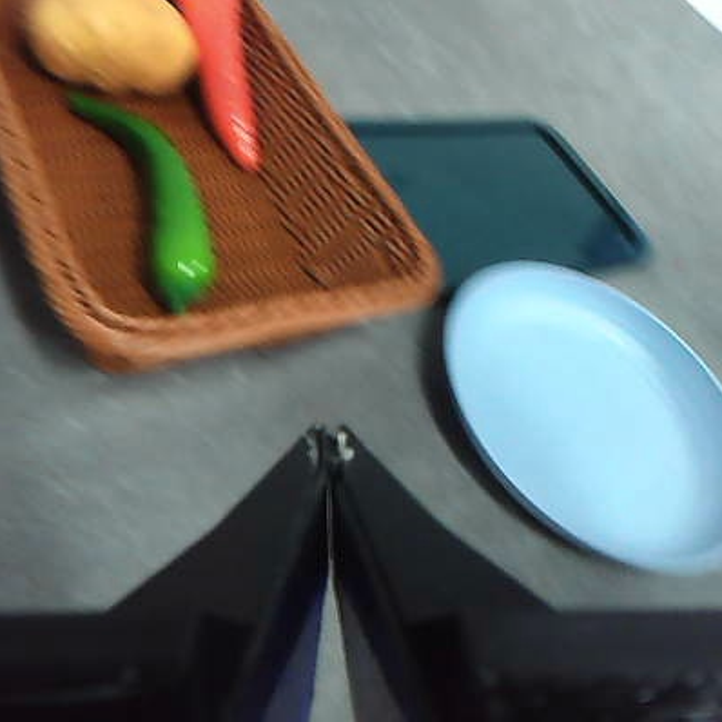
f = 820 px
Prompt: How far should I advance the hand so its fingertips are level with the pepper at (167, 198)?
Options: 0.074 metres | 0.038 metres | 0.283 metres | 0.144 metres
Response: 0.283 metres

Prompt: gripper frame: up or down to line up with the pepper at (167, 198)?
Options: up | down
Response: down

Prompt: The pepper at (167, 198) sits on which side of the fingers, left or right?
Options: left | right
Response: left

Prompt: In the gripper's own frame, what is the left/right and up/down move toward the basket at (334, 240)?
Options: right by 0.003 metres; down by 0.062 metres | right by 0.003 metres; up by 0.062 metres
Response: right by 0.003 metres; down by 0.062 metres

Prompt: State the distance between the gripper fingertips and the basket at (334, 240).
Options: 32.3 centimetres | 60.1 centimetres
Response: 32.3 centimetres

